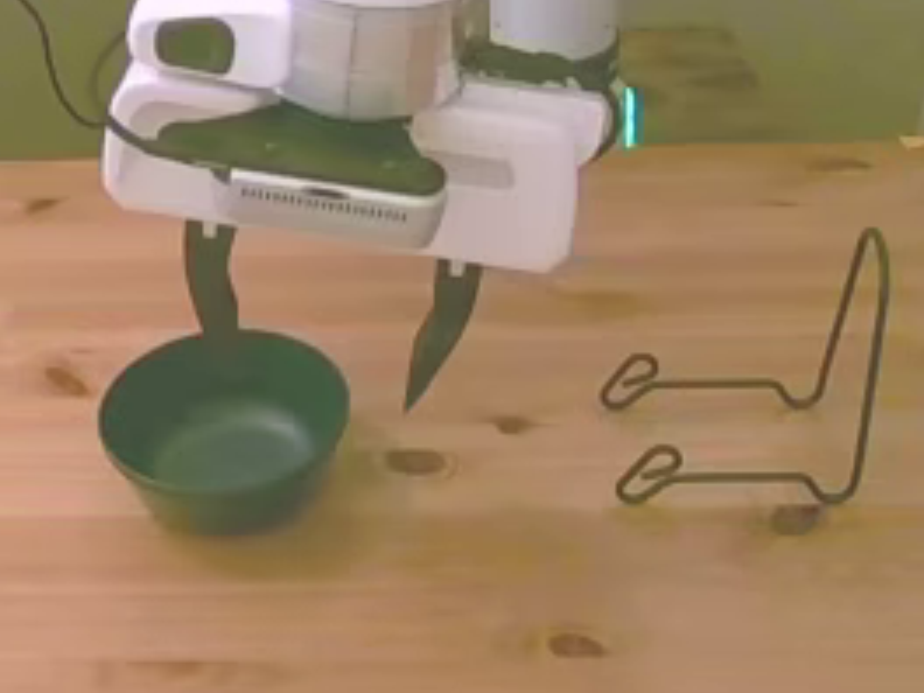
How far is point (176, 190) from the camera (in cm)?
57.7
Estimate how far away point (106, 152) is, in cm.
56.7
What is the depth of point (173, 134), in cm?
56.2
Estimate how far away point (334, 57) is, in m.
0.501
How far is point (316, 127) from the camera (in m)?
0.536
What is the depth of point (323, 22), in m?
0.494
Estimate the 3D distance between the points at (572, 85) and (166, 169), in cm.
16.9
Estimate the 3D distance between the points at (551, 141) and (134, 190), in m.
0.175
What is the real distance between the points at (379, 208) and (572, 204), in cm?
7.8
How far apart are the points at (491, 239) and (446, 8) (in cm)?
11.0
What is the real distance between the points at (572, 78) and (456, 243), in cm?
8.5
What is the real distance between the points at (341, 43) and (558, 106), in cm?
9.8
